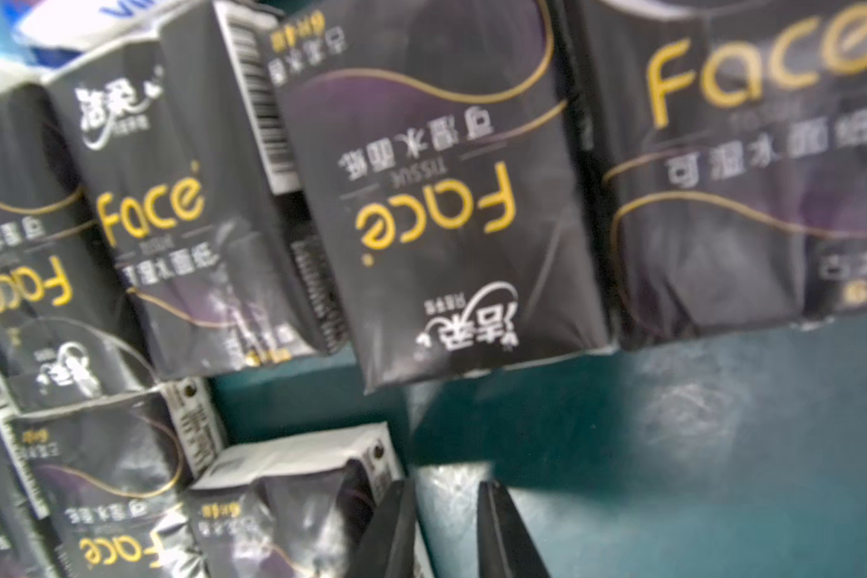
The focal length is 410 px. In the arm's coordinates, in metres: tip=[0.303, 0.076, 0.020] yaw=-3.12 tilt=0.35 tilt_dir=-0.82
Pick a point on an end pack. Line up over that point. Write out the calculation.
End pack: at (294, 526)
Spot straight below the gripper: (431, 513)
Gap right in the image ≈ -0.028 m
Gap up in the image ≈ 0.000 m
Image right, in the arm's axes = (cos(yaw), sin(yaw)) = (cos(-3.12), sin(-3.12)) = (-1.000, -0.022)
Image up, in the arm's axes = (-sin(yaw), cos(yaw)) = (0.022, -1.000)
Move = gap right × image right + gap up × image up = -0.028 × (-1.000, -0.022) + 0.000 × (0.022, -1.000) = (0.028, 0.001) m
Target = tip + move = (0.303, 0.076) + (0.028, 0.001) = (0.331, 0.077) m
Length of the move = √(0.028² + 0.001²) = 0.028 m
Already lined up (within 0.02 m)? 0.028 ≥ 0.02, so no
